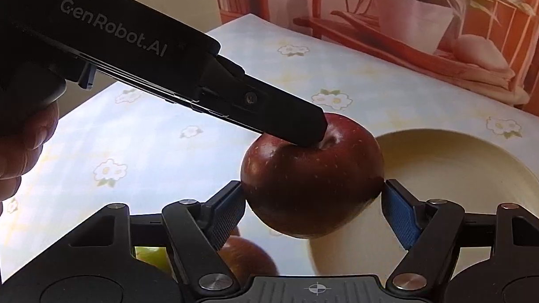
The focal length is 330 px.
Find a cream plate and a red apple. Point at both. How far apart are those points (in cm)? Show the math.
Cream plate: at (462, 169), depth: about 27.1 cm
Red apple: at (305, 192), depth: about 11.6 cm
Gap in the image plane: about 13.8 cm
Depth gap = 27.1 - 11.6 = 15.5 cm
Total distance = sqrt(gap in the image plane^2 + depth gap^2) = sqrt(13.8^2 + 15.5^2) = 20.8 cm
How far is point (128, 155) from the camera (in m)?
0.32
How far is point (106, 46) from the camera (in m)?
0.07
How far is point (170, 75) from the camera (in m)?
0.08
